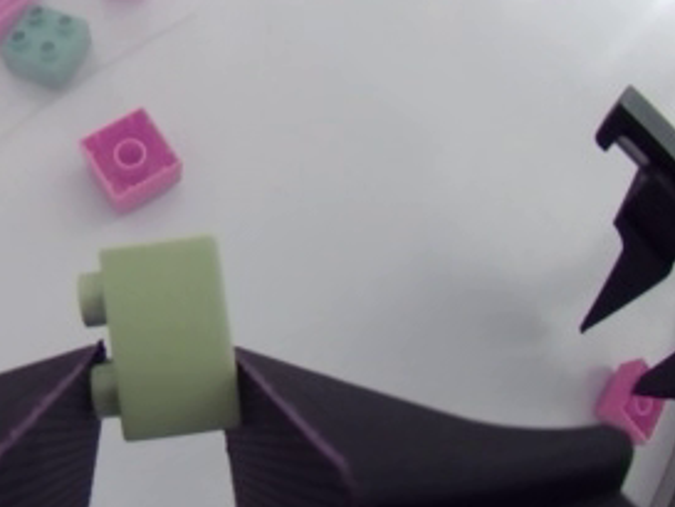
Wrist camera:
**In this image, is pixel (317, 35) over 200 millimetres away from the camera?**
Yes

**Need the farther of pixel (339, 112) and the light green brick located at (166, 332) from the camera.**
Pixel (339, 112)

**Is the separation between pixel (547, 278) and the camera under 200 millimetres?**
No

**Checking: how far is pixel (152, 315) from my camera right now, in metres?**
Approx. 0.088 metres

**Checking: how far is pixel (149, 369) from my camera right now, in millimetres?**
Approx. 87 millimetres

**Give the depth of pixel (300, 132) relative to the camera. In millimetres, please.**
Approx. 260 millimetres

